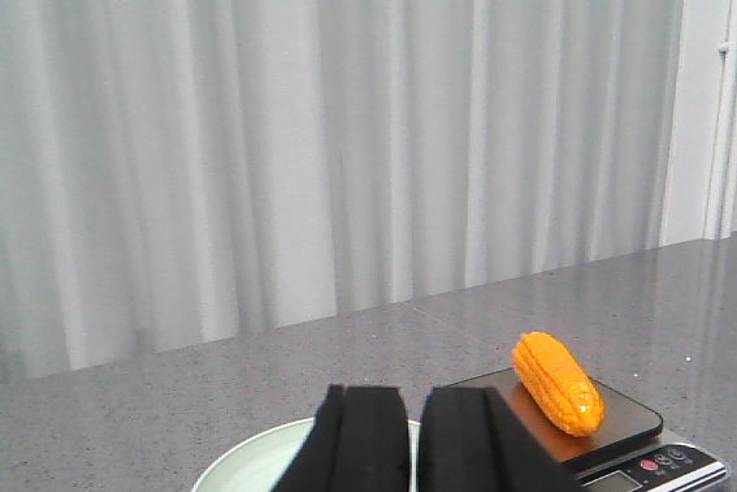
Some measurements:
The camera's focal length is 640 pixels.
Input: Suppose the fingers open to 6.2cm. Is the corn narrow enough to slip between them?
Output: yes
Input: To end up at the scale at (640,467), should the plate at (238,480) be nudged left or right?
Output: right
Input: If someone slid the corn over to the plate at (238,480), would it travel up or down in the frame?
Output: down
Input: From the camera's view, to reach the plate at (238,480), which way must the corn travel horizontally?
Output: left
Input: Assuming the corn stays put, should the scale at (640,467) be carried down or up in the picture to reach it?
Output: up
